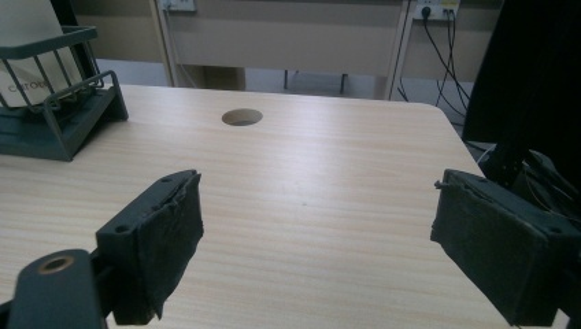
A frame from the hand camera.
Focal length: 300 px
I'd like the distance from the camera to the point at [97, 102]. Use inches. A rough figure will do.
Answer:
I'd estimate 12 inches.
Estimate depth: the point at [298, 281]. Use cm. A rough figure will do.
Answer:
Roughly 18 centimetres.
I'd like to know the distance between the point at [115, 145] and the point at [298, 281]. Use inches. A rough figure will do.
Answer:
Straight line: 10 inches.
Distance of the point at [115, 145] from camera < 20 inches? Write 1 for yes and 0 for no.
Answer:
1
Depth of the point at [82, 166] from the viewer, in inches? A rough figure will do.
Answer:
Depth: 11 inches.
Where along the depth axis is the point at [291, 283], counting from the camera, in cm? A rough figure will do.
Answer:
Around 18 centimetres.
